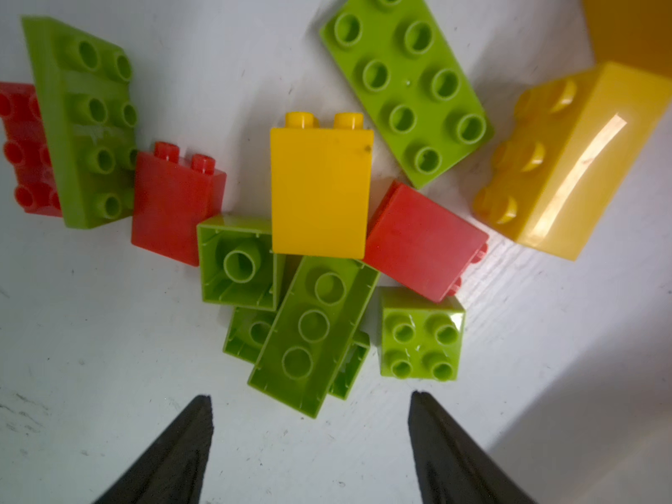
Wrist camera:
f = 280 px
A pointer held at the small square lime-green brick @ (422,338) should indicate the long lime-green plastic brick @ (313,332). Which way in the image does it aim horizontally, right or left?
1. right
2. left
2
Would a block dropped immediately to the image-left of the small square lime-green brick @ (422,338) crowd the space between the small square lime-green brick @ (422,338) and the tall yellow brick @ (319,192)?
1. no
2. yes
2
